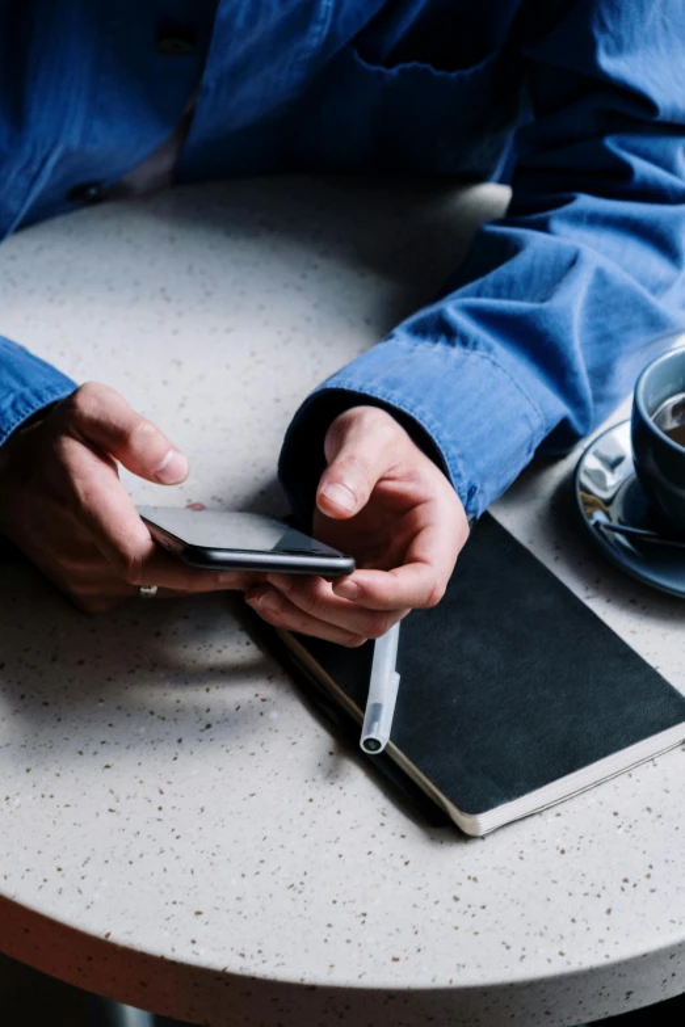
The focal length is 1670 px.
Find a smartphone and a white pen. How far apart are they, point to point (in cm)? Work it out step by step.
Smartphone: at (240, 543), depth ~ 85.1 cm
White pen: at (381, 693), depth ~ 86.7 cm
Offset across the image ~ 10.6 cm
Depth offset = 86.7 - 85.1 = 1.6 cm
Distance = sqrt(offset across the image**2 + depth offset**2) = sqrt(10.6**2 + 1.6**2) = 10.7 cm
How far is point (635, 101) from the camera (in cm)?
116.6
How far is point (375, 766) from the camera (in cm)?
85.0
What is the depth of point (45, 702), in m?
0.88
